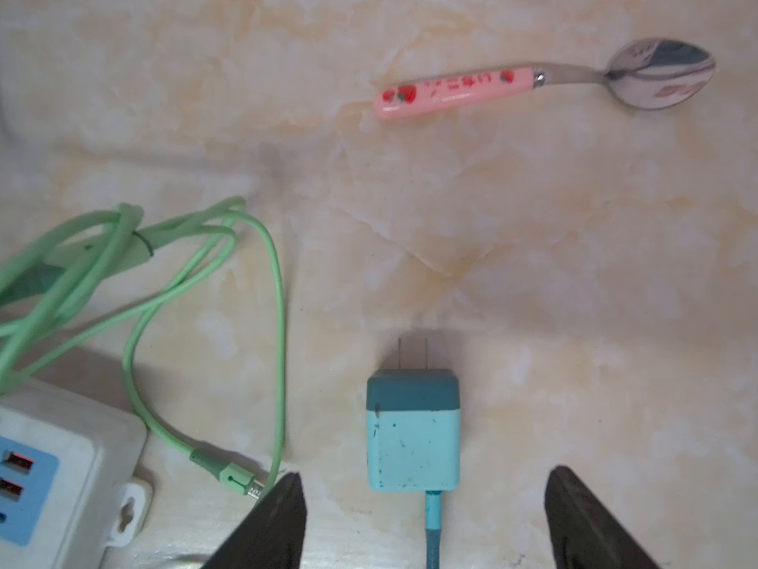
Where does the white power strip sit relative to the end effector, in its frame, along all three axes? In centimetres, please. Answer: 15.4cm to the left, 5.1cm down, 3.2cm forward.
